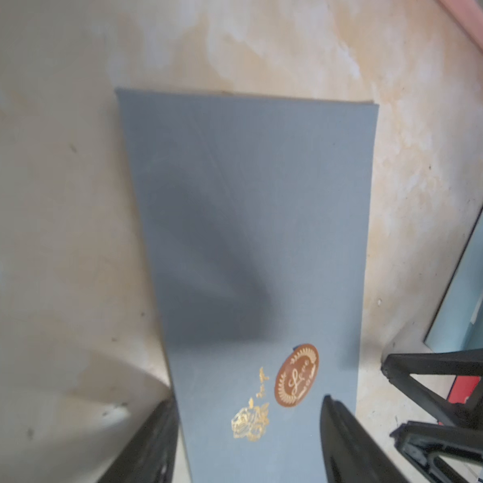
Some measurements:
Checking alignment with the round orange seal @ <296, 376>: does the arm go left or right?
right

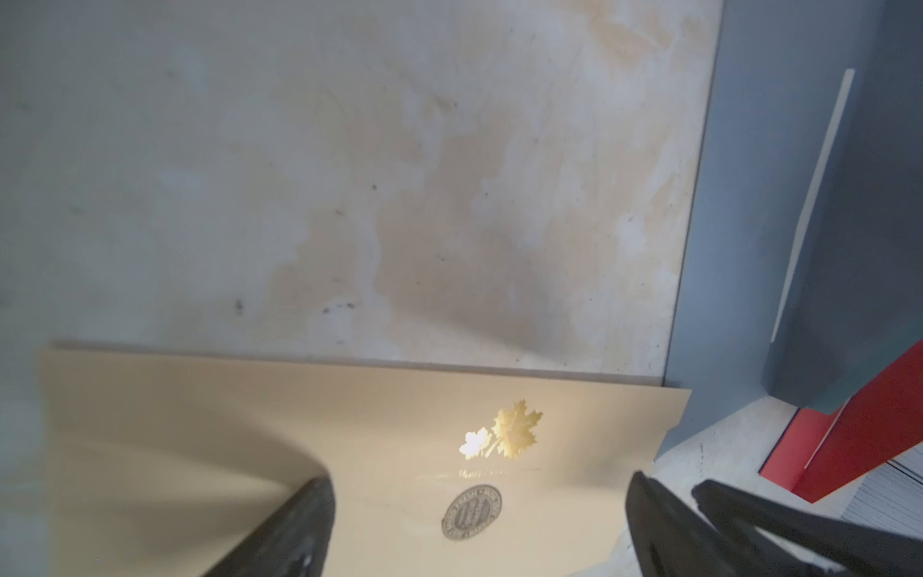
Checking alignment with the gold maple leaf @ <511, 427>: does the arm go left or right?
right

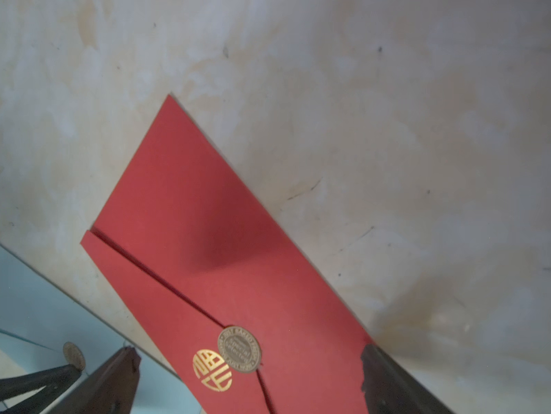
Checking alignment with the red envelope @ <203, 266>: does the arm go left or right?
left

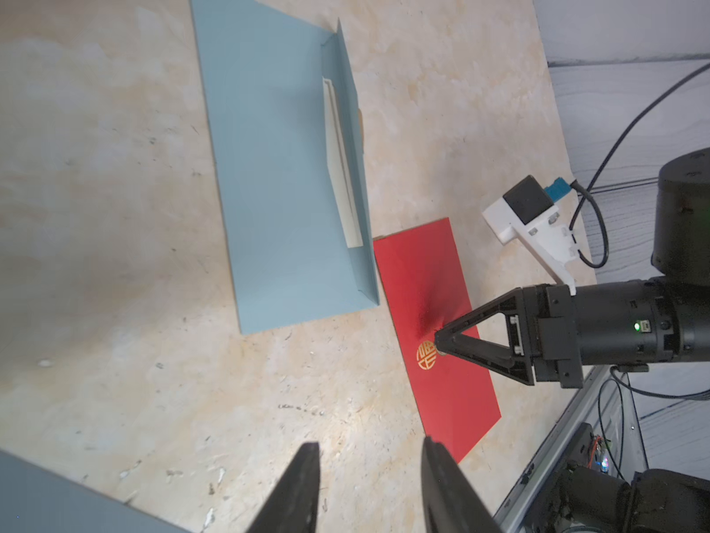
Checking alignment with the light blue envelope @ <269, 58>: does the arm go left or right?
left

